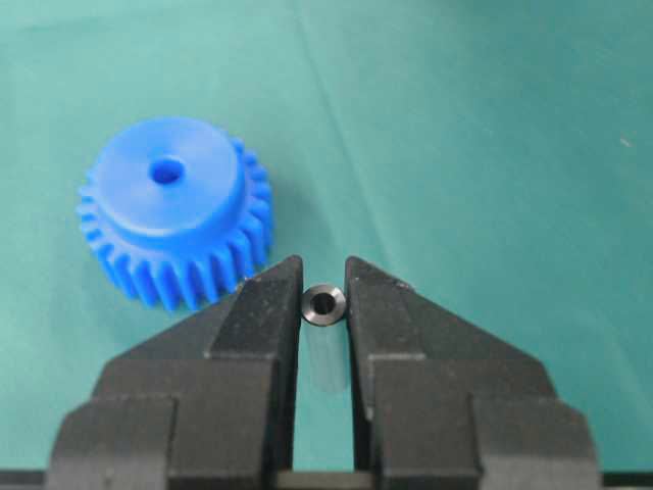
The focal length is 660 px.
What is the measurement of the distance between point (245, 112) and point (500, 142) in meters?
0.131

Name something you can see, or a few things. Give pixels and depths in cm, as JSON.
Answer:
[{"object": "short silver-grey metal shaft", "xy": [325, 304], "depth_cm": 14.4}, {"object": "bright blue plastic toothed gear", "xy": [176, 211], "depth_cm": 25.5}]

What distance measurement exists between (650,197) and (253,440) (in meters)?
0.290

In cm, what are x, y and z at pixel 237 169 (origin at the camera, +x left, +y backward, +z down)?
(3.4, -26.7, -3.4)

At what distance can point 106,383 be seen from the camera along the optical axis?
86mm

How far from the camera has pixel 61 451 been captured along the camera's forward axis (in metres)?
0.078

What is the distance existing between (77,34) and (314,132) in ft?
0.504

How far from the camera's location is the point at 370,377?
0.315ft

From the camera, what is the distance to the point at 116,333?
0.905 ft

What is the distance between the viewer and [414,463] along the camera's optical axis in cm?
7.9

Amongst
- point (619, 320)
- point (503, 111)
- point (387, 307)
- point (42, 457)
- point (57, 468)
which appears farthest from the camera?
point (503, 111)

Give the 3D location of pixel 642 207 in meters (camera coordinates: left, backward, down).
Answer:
(-0.151, -0.312, -0.022)

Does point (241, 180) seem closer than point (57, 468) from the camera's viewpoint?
No

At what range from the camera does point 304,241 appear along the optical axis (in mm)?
301

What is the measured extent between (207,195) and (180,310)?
5.4 centimetres

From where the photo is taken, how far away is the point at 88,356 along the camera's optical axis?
0.886ft

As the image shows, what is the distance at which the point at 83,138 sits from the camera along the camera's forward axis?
13.10 inches

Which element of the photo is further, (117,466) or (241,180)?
(241,180)
